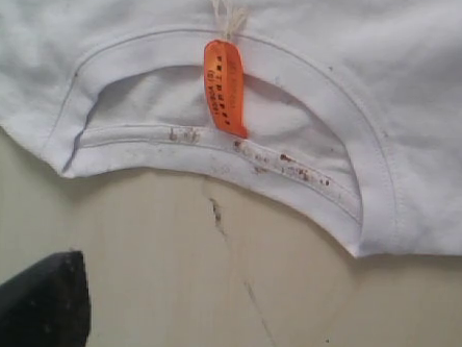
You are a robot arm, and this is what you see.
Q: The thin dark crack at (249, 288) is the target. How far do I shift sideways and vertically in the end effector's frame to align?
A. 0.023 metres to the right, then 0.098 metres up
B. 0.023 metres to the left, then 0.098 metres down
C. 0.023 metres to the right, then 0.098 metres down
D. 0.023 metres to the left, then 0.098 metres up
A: B. 0.023 metres to the left, then 0.098 metres down
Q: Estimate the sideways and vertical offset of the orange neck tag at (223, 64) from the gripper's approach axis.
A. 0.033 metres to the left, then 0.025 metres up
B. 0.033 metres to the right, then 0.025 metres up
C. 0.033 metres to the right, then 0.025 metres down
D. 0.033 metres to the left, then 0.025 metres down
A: A. 0.033 metres to the left, then 0.025 metres up
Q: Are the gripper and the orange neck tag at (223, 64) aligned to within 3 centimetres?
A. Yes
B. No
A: B. No
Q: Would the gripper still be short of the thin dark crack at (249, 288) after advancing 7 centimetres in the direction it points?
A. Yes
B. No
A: A. Yes
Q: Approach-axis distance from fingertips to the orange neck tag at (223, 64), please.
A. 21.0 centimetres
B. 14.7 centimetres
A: B. 14.7 centimetres
